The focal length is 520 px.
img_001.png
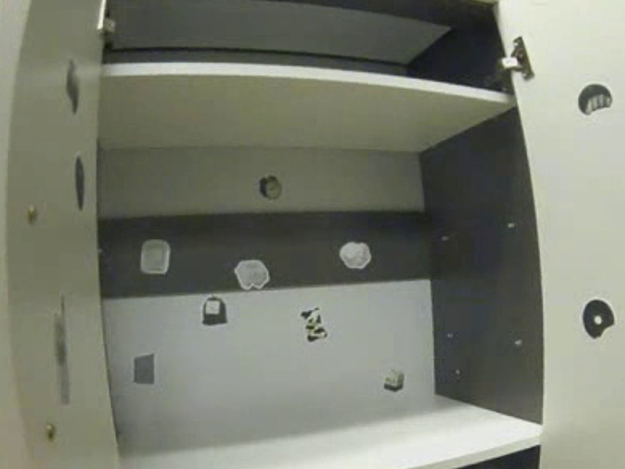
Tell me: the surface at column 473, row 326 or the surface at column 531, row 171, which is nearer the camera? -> the surface at column 531, row 171
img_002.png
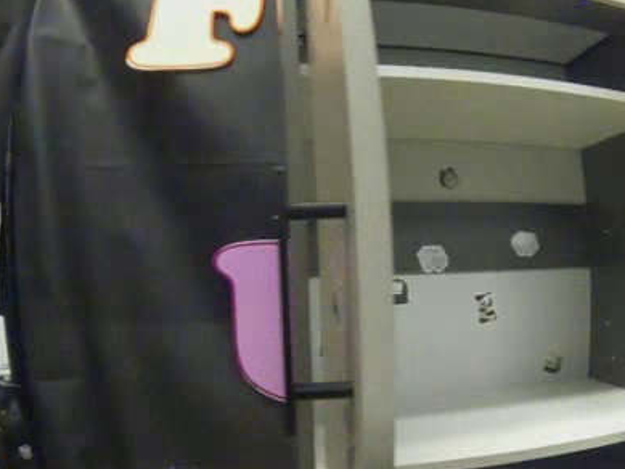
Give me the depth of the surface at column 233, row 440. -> about 29.5 inches
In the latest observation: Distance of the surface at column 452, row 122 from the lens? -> about 26.0 inches
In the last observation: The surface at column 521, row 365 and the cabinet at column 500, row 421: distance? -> about 7.6 inches
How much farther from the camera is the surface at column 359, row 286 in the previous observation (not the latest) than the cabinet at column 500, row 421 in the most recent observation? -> 6.9 inches
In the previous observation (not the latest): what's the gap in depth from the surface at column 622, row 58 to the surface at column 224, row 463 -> about 2.6 inches
